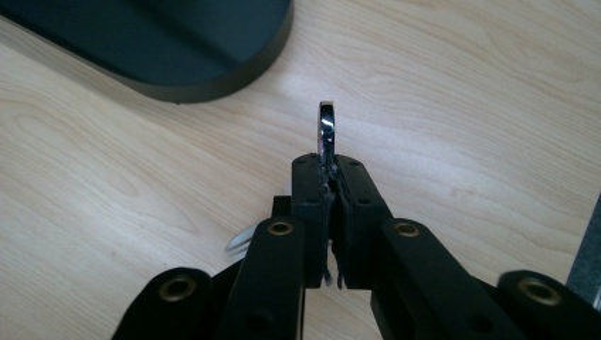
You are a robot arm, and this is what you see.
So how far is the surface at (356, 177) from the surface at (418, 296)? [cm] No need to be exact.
About 4 cm, straight-line.
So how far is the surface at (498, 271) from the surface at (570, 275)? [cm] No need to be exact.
About 5 cm, straight-line.
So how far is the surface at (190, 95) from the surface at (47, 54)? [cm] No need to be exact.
About 12 cm, straight-line.
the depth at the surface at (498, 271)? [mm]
Estimated at 200 mm.
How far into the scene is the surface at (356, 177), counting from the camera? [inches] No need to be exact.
That's 4 in.
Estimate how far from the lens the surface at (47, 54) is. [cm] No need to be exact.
Estimated at 22 cm.
